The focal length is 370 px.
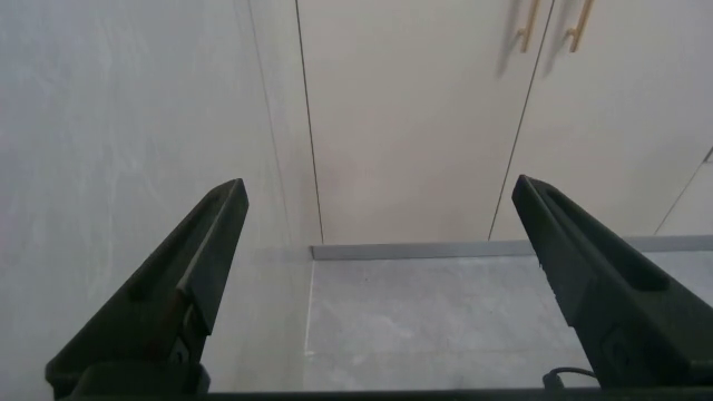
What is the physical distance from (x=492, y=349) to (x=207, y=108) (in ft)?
2.396

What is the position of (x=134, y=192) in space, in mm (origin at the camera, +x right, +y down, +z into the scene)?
(-119, -7, 194)

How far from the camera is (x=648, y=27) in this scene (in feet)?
1.885

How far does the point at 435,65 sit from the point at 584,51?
9.80 inches

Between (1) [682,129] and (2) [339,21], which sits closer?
(2) [339,21]

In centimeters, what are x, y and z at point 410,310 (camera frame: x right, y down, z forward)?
(12.5, 24.2, 83.5)

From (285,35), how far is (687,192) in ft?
2.942

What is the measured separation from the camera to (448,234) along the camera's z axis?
2.756 ft

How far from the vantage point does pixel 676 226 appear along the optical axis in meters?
0.854

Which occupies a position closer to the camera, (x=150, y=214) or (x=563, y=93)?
(x=150, y=214)

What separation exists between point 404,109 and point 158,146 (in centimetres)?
49.3

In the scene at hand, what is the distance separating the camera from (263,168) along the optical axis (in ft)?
1.463

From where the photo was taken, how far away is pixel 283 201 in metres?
0.568

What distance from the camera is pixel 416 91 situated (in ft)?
2.056

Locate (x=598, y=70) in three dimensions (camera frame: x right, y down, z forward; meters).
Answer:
(0.416, -0.230, 0.616)

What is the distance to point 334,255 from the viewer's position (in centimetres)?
94.0

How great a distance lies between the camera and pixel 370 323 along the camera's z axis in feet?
2.664

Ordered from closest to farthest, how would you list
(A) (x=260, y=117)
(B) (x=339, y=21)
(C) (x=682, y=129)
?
(A) (x=260, y=117), (B) (x=339, y=21), (C) (x=682, y=129)

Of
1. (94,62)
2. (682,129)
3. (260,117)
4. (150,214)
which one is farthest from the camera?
(682,129)

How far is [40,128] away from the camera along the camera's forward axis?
136 mm

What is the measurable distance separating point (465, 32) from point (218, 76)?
0.422 m

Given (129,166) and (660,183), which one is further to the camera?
(660,183)

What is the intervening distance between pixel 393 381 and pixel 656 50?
2.469ft
